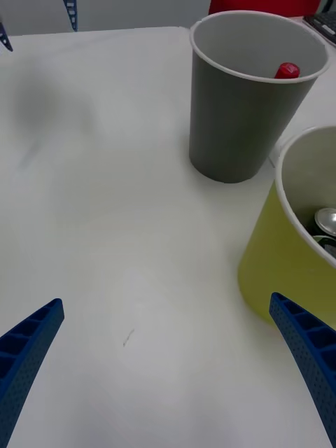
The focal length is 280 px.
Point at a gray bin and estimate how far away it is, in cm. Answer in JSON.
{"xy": [237, 108], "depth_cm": 39.2}
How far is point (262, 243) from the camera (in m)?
0.319
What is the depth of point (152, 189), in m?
0.522
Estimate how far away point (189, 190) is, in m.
0.527
